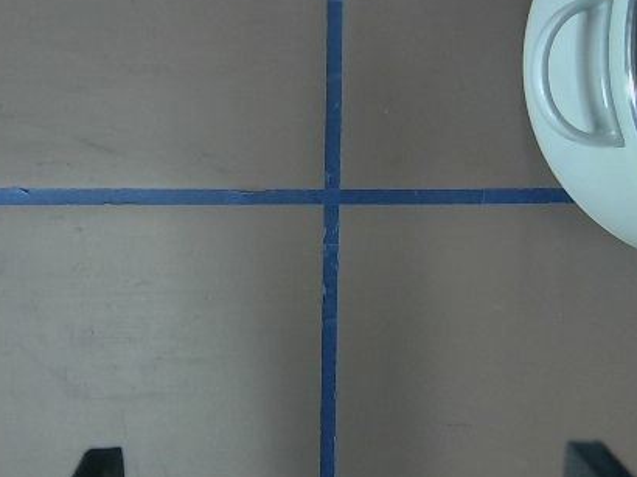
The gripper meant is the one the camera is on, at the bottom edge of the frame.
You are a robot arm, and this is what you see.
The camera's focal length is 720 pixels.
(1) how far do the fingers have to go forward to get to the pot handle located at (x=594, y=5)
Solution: approx. 18.2 cm
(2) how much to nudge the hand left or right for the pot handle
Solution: right by 13.0 cm
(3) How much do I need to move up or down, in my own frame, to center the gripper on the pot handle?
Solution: up by 13.0 cm
